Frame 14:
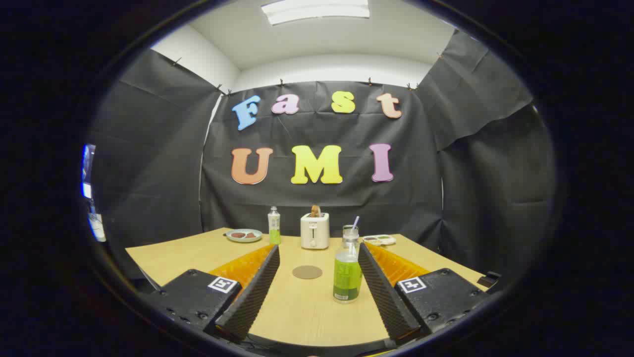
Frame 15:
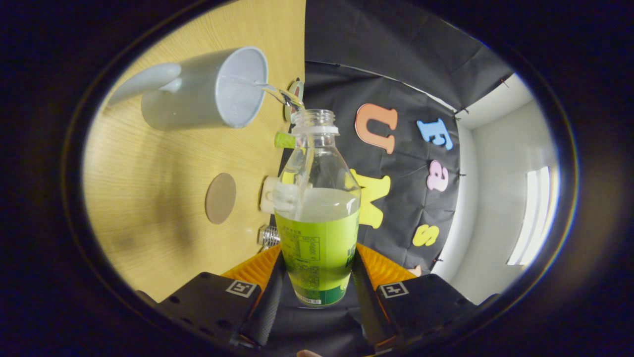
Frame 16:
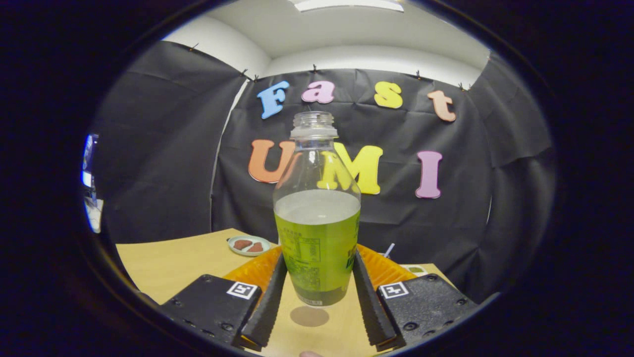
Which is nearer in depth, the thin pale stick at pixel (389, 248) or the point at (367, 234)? thin pale stick at pixel (389, 248)
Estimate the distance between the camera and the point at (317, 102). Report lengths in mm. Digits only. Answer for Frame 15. 784
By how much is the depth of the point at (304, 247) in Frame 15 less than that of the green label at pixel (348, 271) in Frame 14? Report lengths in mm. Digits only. 156
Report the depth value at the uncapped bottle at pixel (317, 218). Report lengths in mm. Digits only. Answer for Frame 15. 89
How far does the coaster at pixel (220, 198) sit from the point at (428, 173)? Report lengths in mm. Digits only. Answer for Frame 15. 1141
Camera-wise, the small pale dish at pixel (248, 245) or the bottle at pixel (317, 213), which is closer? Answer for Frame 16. bottle
